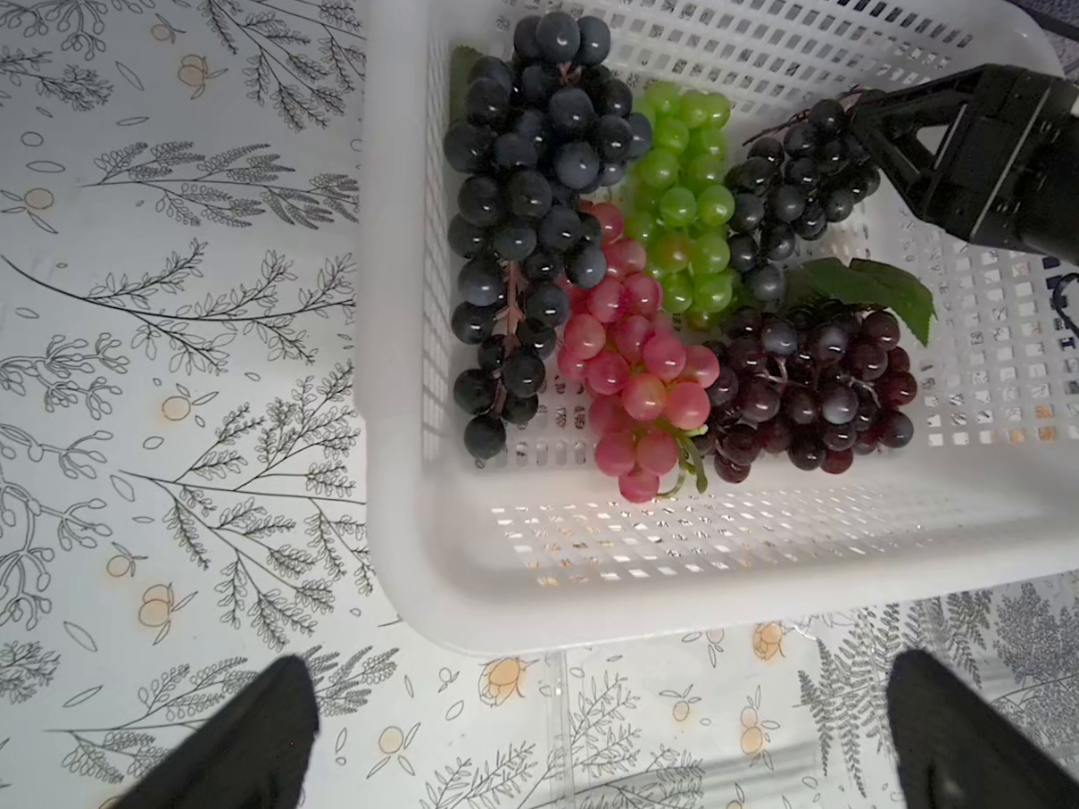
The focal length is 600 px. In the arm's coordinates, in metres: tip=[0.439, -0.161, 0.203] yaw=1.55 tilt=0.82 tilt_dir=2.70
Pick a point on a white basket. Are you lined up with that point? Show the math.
White basket: at (748, 4)
Going straight down, the gripper lands at: (480, 607)
Error right in the picture ≈ 0.122 m
Error up in the picture ≈ 0.242 m
Picture right, in the arm's axes = (cos(yaw), sin(yaw)) = (cos(1.55), sin(1.55)) = (0.021, 1.000)
Picture up, in the arm's axes = (-sin(yaw), cos(yaw)) = (-1.000, 0.021)
Move = error right × picture right + error up × picture up = 0.122 × (0.021, 1.000) + 0.242 × (-1.000, 0.021) = (-0.239, 0.127) m
New position = tip + move = (0.439, -0.161) + (-0.239, 0.127) = (0.200, -0.034) m
Length of the move = √((-0.239)² + 0.127²) = 0.271 m
Lined up (within 0.02 m)? 0.271 ≥ 0.02, so no
